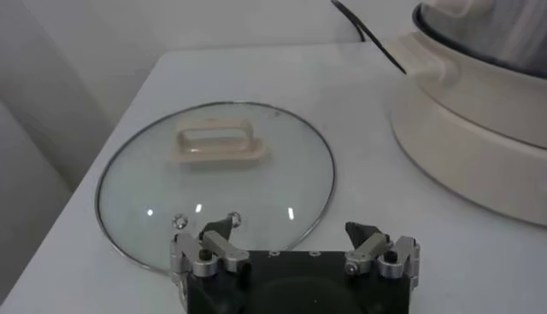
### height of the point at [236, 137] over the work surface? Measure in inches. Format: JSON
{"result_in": 1.7}

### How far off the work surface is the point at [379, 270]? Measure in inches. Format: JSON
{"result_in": 4.6}

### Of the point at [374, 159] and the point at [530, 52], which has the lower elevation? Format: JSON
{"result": "point at [374, 159]"}

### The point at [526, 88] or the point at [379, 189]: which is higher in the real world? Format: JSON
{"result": "point at [526, 88]"}

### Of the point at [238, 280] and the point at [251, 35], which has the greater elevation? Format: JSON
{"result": "point at [238, 280]"}

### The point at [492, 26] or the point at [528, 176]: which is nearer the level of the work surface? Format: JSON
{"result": "point at [528, 176]"}

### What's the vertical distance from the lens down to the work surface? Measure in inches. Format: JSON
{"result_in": 9.5}

